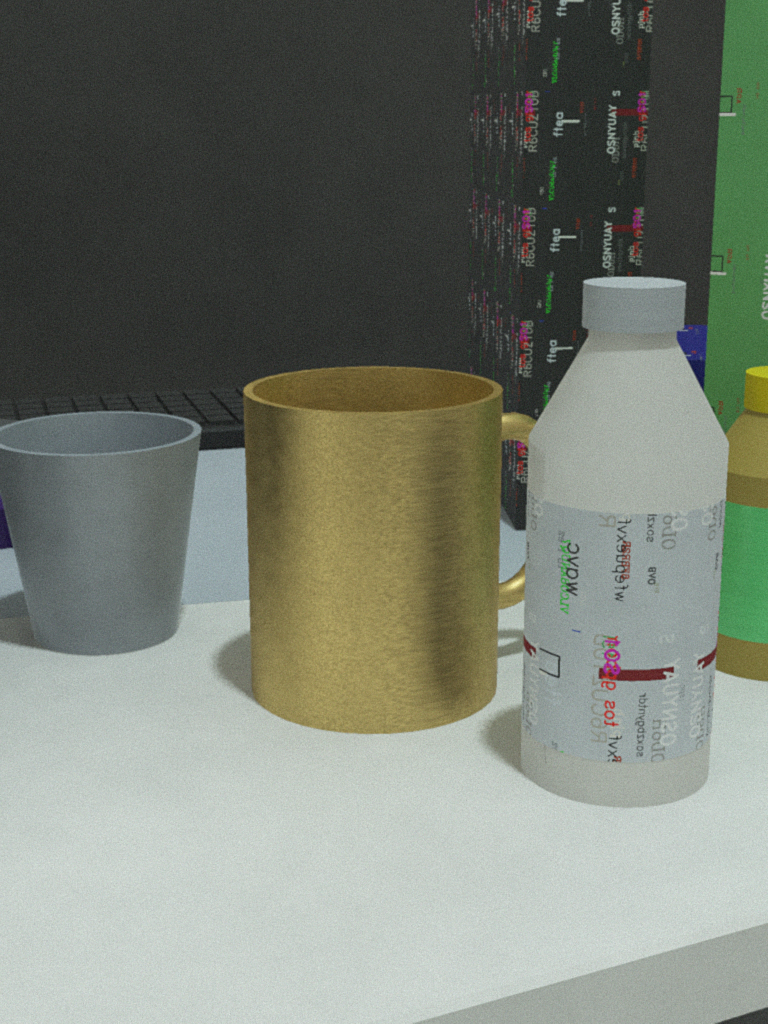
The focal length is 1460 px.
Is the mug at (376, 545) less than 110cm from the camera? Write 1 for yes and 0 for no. 1
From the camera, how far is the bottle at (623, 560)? The z-distance from the camera to the bottle at (623, 560) is 42.3cm.
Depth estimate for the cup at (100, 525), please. Seen from the camera, the cup at (100, 525) lies at a depth of 54.7cm.
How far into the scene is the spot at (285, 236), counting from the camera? The spot at (285, 236) sits 131.5cm from the camera.
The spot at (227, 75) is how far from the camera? The range from the camera to the spot at (227, 75) is 125.8cm.
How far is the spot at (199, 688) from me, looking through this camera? Looking through the camera, the spot at (199, 688) is about 53.7cm away.
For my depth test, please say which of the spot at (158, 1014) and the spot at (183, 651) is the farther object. Between the spot at (158, 1014) and the spot at (183, 651), the greater distance from the camera belongs to the spot at (183, 651).
